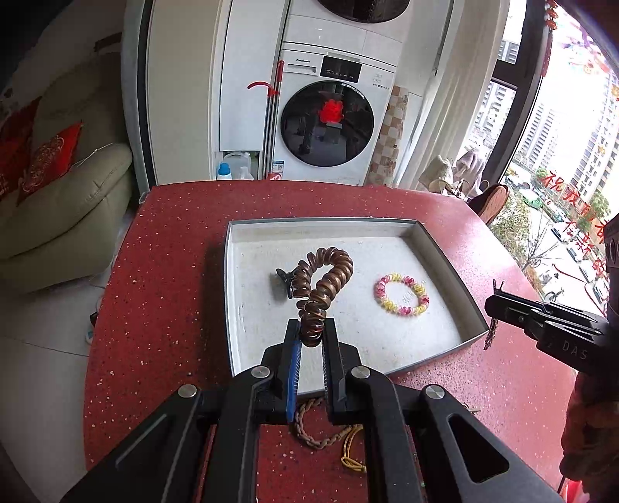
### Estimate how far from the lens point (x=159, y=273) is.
25.9 cm.

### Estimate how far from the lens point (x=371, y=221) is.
34.4 cm.

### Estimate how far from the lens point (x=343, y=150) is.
122.2 cm.

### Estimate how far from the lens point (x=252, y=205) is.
37.8 cm.

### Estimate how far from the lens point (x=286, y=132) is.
108.7 cm.

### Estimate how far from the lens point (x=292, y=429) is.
17.2 cm.

